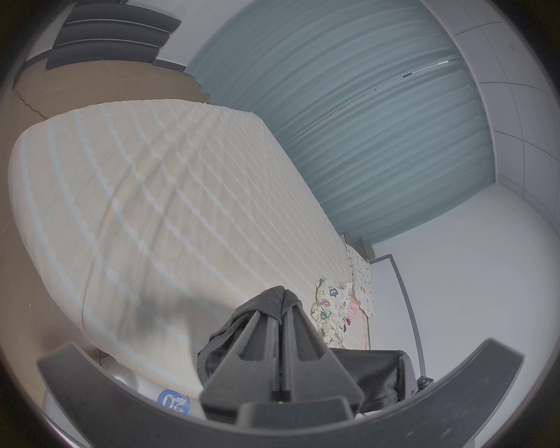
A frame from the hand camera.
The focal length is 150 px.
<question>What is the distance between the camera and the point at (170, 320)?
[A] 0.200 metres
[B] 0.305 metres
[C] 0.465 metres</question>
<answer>[A]</answer>
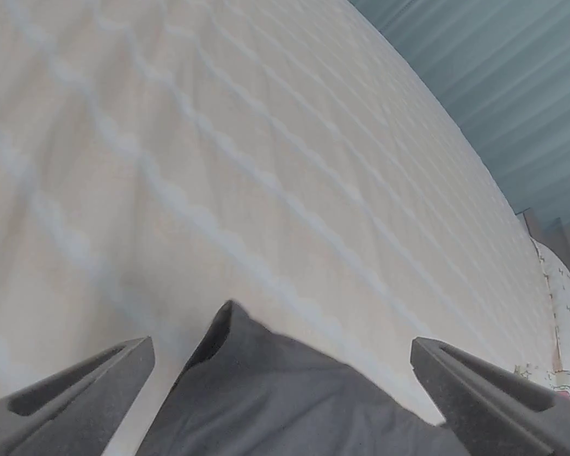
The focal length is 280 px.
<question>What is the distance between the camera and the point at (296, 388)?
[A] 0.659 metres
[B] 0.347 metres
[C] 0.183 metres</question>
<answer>[C]</answer>
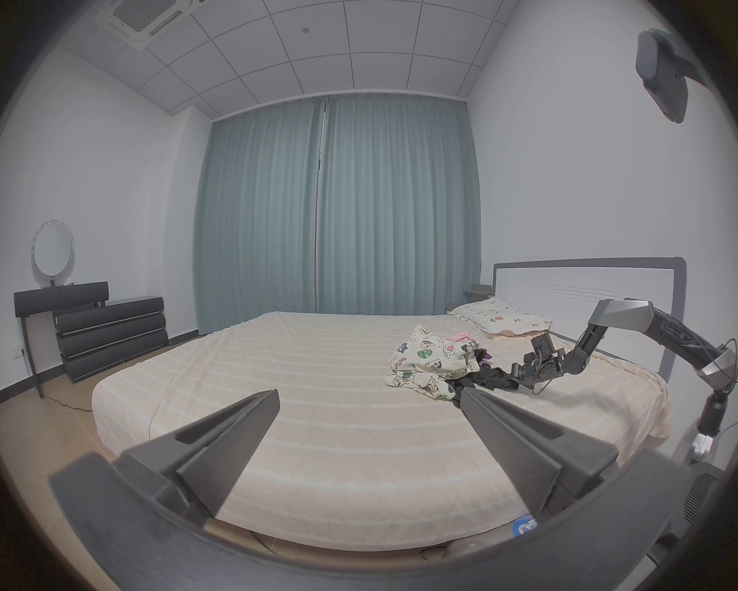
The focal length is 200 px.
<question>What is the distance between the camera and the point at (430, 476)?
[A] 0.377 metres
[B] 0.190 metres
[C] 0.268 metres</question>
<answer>[C]</answer>
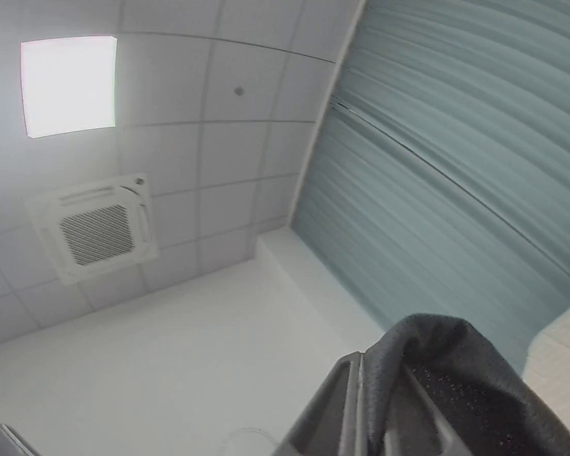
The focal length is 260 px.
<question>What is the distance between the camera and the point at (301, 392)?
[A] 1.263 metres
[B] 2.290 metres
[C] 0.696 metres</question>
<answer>[B]</answer>
